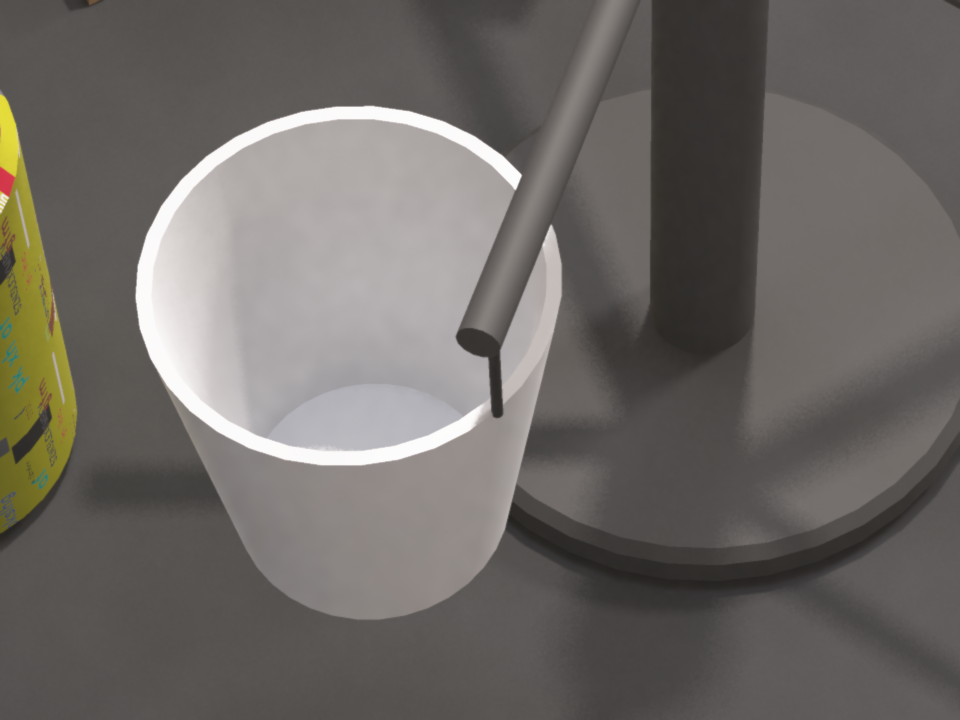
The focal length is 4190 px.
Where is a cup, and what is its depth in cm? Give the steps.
Position in the image: (347, 351)
Edges: (193, 441), (559, 258)
Span in the image = √((559 - 193)² + (441 - 258)²) = 409 px
Actual span ≈ 8.1 cm
Depth = focal length · actual span / span in the image = 4190 · 8.1 / 409 = 83.0 cm
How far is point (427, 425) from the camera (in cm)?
90.8
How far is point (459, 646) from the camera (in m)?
1.010
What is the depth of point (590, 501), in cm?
101.4
